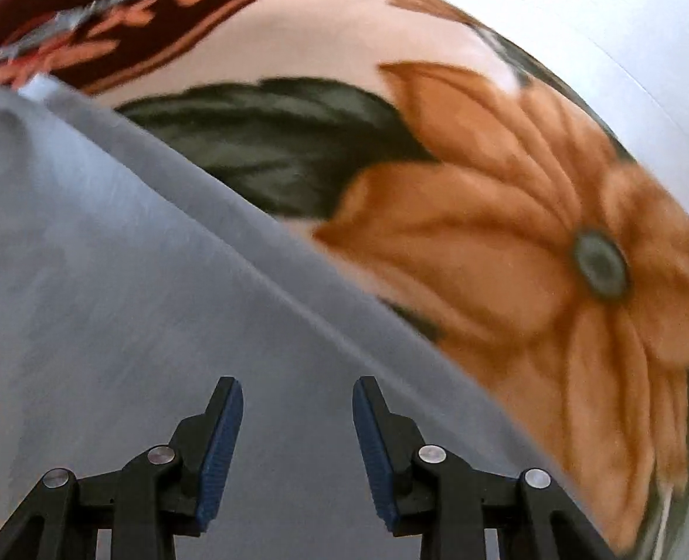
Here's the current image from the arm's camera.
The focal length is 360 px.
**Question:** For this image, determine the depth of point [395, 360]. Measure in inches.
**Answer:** Around 6.3 inches

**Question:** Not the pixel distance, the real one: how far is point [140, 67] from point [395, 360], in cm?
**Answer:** Around 31.8 centimeters

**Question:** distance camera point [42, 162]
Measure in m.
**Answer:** Around 0.160 meters

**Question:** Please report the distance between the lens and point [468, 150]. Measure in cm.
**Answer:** Around 27.6 centimeters

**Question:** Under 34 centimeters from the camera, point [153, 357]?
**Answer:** Yes

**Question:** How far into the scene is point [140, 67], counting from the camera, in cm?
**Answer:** Around 24.5 centimeters

